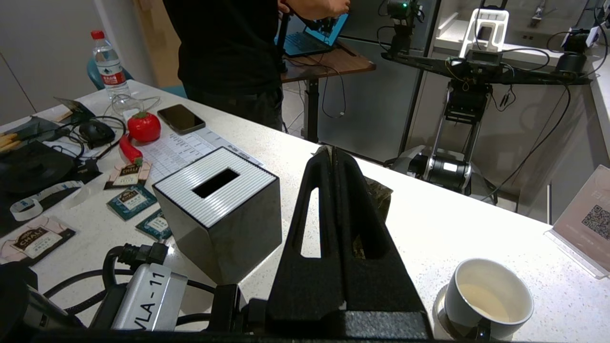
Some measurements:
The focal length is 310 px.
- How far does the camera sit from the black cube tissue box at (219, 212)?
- Around 408 millimetres
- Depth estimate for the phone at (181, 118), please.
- Around 912 millimetres
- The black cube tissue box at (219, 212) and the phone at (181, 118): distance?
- Around 604 millimetres
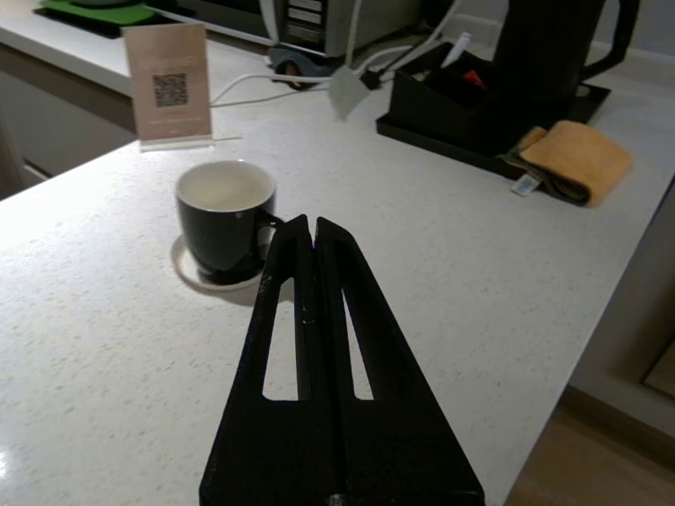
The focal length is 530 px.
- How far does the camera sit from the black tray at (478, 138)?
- Around 733 millimetres
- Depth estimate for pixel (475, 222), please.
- Around 626 millimetres
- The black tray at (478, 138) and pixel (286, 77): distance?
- Around 333 millimetres
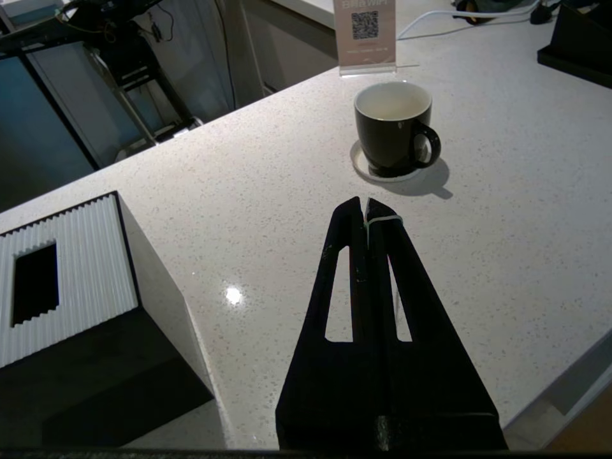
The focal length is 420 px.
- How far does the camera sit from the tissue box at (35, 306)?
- Around 291 millimetres
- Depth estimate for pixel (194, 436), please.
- Around 356 millimetres
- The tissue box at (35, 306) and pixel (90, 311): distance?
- Around 54 millimetres
